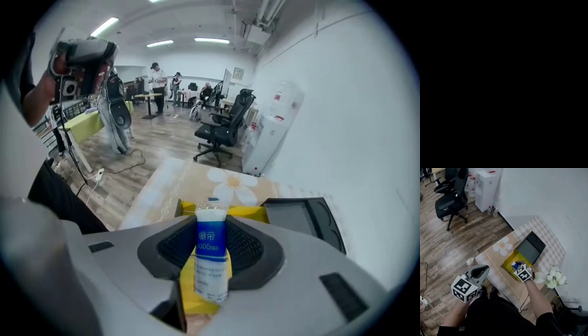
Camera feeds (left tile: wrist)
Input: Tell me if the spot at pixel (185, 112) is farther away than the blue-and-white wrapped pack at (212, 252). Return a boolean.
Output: true
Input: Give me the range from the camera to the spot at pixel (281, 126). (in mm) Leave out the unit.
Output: 964
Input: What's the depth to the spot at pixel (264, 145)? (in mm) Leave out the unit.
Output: 1161
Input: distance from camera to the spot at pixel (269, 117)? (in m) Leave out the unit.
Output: 1.028
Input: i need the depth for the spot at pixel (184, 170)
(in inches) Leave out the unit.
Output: 12.4
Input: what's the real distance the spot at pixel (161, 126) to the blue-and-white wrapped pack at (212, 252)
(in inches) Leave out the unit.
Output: 112.8
